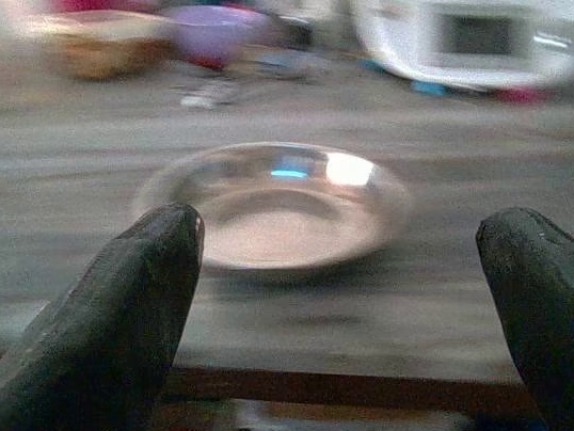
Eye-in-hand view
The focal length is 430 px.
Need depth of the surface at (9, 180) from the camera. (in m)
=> Around 0.331 m.
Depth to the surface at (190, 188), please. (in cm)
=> Roughly 28.0 cm.
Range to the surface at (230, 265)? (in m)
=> About 0.205 m.
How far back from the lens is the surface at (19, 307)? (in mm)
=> Roughly 210 mm.
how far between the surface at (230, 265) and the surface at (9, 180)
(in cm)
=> That's roughly 22.6 cm.
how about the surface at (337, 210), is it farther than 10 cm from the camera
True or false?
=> True.
